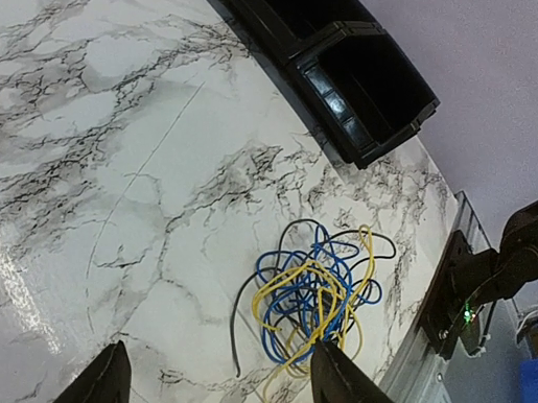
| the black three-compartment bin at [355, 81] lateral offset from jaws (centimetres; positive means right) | 18.3 |
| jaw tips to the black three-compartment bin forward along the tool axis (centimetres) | 39.0 |
